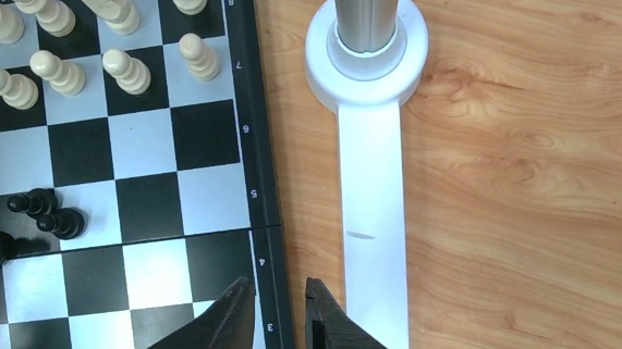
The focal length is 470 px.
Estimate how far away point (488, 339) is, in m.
0.24
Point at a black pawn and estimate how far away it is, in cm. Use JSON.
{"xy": [62, 223], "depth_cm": 21.9}
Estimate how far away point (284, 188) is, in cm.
24.3
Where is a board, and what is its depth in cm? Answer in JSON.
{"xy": [153, 160], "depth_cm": 23.0}
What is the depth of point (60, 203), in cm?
23.3
